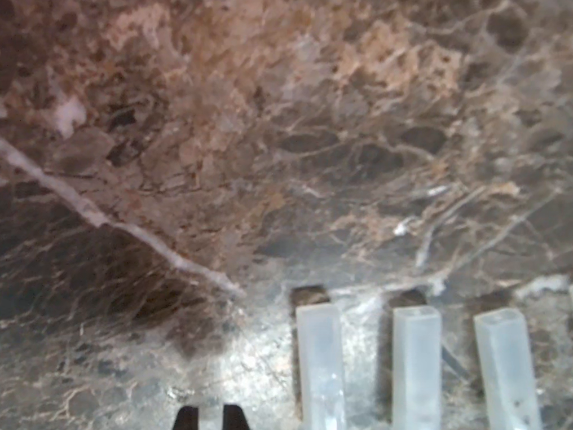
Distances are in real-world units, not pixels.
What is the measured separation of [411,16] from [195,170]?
0.205 feet

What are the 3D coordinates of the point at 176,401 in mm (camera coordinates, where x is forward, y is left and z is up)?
(110, 33, -52)

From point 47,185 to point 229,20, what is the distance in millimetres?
59

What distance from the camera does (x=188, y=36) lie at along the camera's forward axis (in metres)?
0.087

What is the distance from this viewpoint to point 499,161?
0.113 m

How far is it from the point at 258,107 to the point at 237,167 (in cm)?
1.5

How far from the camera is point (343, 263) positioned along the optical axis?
111 millimetres

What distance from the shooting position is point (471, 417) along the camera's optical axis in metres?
0.134

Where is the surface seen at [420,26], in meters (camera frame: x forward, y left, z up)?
(0.099, -0.031, 0.042)

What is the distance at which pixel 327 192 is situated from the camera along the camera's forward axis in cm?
10.4

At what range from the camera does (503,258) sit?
12.1 cm

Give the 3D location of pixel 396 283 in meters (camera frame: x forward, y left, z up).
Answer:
(0.116, -0.029, -0.018)

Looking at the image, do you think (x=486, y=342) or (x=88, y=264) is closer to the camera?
(x=88, y=264)

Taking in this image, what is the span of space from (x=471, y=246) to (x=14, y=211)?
0.406 ft

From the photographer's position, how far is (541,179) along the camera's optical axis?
117 mm

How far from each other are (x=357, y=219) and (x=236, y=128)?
0.131 feet

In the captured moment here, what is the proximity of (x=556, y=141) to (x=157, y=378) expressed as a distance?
124mm

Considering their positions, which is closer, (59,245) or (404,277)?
(59,245)

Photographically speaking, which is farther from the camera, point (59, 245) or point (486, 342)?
point (486, 342)

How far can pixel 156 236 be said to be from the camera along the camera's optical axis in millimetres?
97

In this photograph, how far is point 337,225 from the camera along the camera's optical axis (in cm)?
10.7
